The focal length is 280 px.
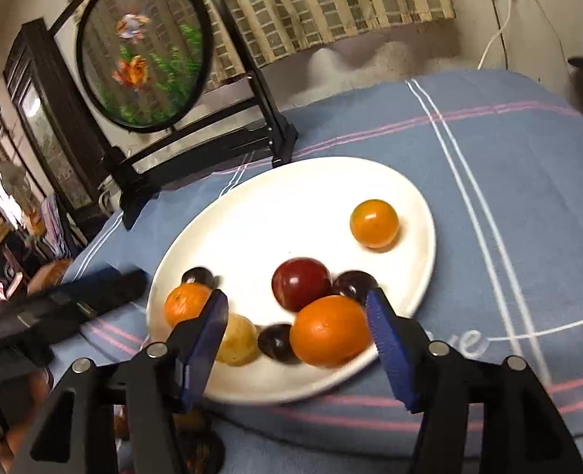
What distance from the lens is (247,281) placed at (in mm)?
252

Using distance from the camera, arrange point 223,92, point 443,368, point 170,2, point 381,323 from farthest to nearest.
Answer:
point 223,92, point 170,2, point 381,323, point 443,368

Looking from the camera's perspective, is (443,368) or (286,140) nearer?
(443,368)

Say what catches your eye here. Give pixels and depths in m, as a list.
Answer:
- red plum (301,283): 0.179 m
- black stand (147,52): 0.329 m
- white plate (285,212): 0.298 m
- large orange (331,330): 0.140 m
- small orange (374,224): 0.201 m

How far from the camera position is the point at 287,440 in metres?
0.139

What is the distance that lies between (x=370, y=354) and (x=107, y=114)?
56.7cm

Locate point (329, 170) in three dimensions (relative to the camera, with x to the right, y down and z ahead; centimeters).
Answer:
(4.0, -7.0, 29.0)

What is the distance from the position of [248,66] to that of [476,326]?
39.5cm

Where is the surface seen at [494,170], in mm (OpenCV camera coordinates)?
(189, -60, 209)

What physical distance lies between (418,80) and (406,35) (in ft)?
1.699

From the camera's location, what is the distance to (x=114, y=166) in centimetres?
47.8

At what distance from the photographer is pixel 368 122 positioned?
374 mm

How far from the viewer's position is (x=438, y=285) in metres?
0.170

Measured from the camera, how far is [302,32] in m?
0.779

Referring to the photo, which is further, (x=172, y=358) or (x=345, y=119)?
(x=345, y=119)

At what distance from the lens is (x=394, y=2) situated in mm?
544

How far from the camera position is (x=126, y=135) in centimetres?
126.4

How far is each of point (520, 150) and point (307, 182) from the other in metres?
0.238
